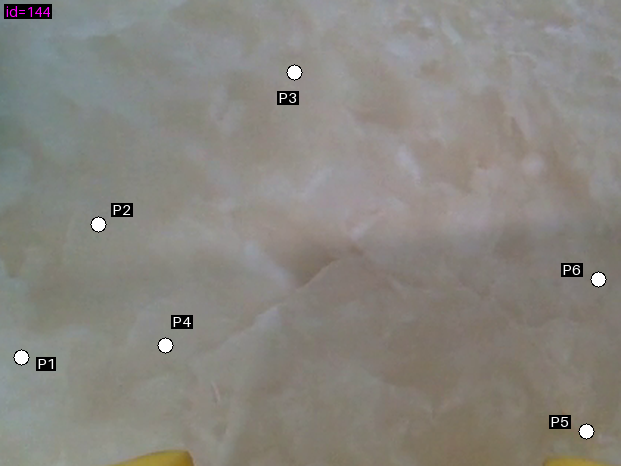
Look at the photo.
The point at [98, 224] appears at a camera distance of 19.9 cm.
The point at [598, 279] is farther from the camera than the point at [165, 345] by 9.7 cm.
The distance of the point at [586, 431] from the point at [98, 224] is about 23.3 cm.
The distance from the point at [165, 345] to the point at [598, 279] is 22.3 cm.
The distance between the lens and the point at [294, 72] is 24.8 cm.
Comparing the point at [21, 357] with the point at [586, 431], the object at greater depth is the point at [586, 431].
